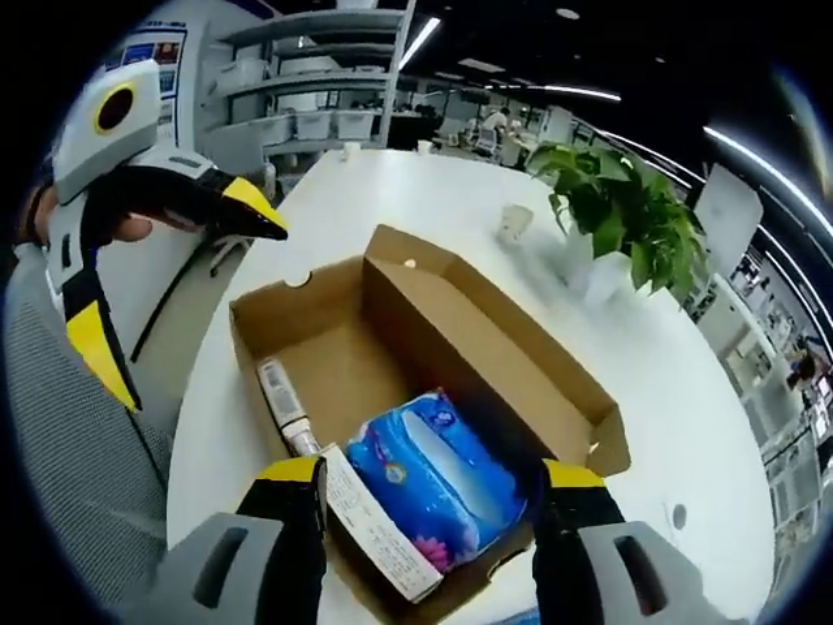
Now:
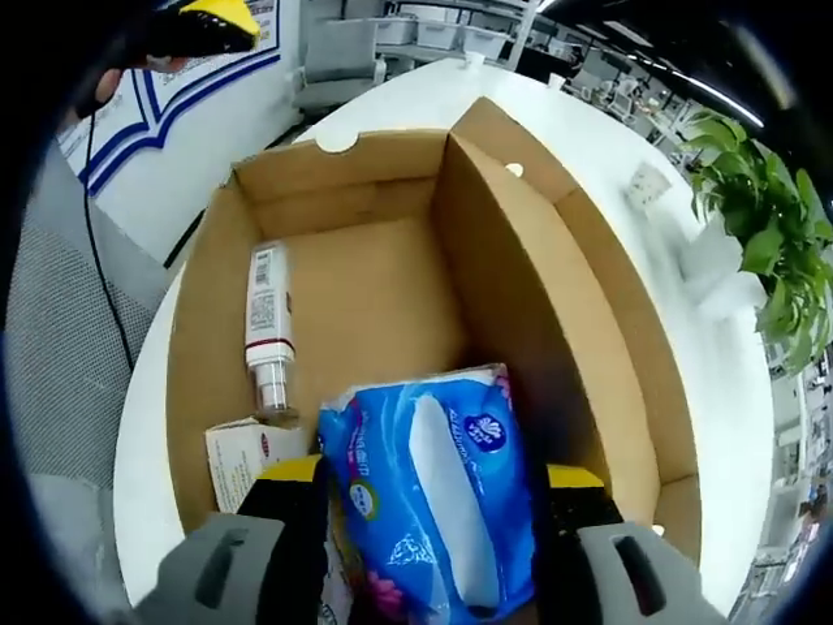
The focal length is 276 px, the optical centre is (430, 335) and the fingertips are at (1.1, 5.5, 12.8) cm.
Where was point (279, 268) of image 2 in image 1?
[282, 373]
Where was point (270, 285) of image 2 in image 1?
[282, 385]
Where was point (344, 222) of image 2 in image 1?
[310, 331]
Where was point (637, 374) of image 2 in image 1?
[537, 365]
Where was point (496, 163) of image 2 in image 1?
[397, 265]
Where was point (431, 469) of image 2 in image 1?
[425, 444]
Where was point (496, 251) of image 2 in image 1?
[414, 325]
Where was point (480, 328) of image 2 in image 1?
[426, 370]
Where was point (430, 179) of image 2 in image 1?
[357, 288]
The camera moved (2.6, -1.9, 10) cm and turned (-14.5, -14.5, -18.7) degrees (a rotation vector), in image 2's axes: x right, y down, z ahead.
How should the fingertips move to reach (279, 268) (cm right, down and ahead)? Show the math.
In image 1: (282, 373)
Lens distortion: large, but it has little effect on this depth
With the camera's turn undone = (282, 373) rotated by (14.5, 14.5, 18.7) degrees = (367, 268)
Disparity in x = 367 - 279 = 88 px
Pixels from centre = 367 - 430 = -63 px
Depth = (focal length × move right - pixels from centre × move ahead) / disparity = (276 × 2.6 - (-63) × 10) / 88 = (717.6 - (-630)) / 88 = 1347.6 / 88 = 15.3 cm
Right of the camera ≈ -9.6 cm
Down from the camera ≈ -4.2 cm
From the fingertips = (right, down, depth) - fingertips = (-9.6, -4.2, 15.3) - (1.1, 5.5, 12.8) = (-10.7, -9.7, 2.5) cm
Would closing now pinch that exact spot? no
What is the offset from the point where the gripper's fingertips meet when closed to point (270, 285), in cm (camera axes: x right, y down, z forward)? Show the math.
In image 1: (282, 385)
Lens distortion: large, but it has little effect on this depth
With the camera's turn undone = (282, 385) rotated by (14.5, 14.5, 18.7) degrees = (365, 279)
Disparity in x = 365 - 270 = 95 px
Pixels from centre = 365 - 430 = -65 px
Depth = (focal length × move right - pixels from centre × move ahead) / disparity = (276 × 2.6 - (-65) × 10) / 95 = (717.6 - (-650)) / 95 = 1367.6 / 95 = 14.4 cm
Right of the camera ≈ -9.7 cm
Down from the camera ≈ -3.0 cm
From the fingertips = (right, down, depth) - fingertips = (-9.7, -3.0, 14.4) - (1.1, 5.5, 12.8) = (-10.8, -8.5, 1.6) cm
Would closing now pinch that exact spot? no
